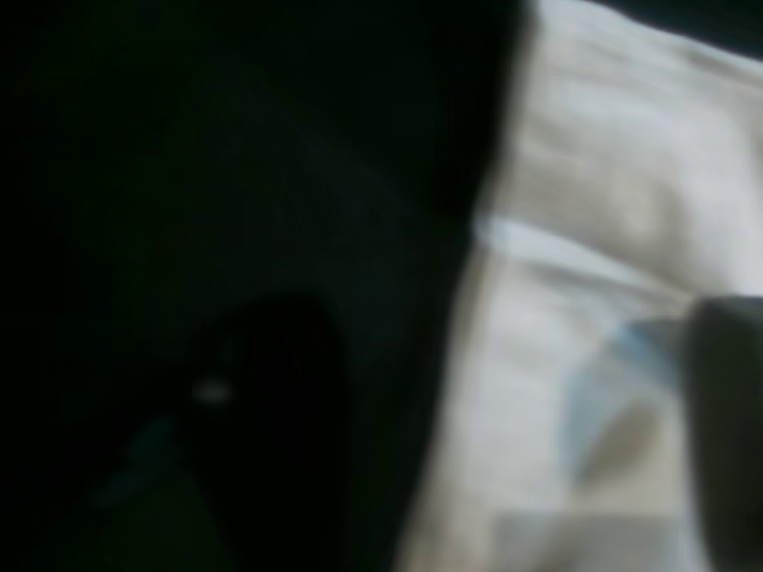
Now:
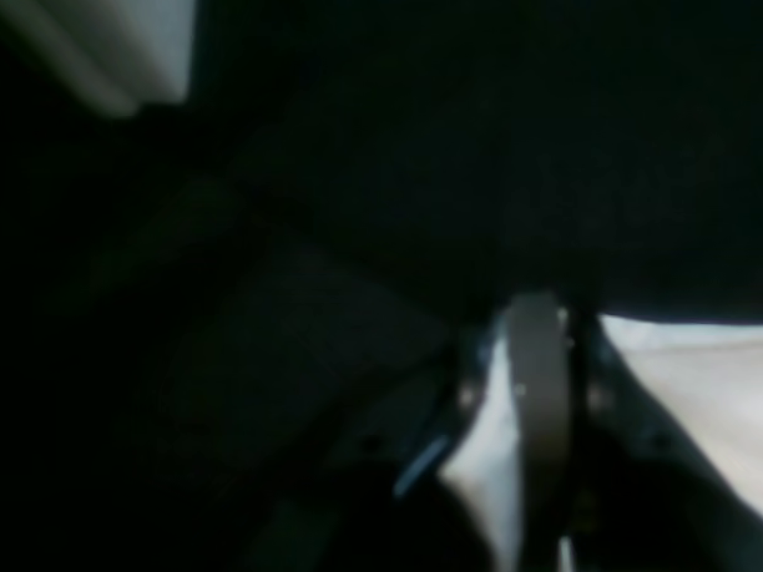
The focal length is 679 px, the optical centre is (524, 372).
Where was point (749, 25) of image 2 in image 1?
out of view
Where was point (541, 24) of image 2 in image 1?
out of view
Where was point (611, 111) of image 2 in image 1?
out of view
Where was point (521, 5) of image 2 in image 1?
out of view
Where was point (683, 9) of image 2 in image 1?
out of view
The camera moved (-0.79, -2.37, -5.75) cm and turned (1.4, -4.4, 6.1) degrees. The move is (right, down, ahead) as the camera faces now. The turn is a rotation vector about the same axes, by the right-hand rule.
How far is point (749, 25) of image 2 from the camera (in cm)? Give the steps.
In image 1: out of view, so can't triangulate
Estimated depth ≈ 17.9 cm
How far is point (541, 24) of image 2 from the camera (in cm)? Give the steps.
In image 1: out of view, so can't triangulate
Estimated depth ≈ 17.7 cm
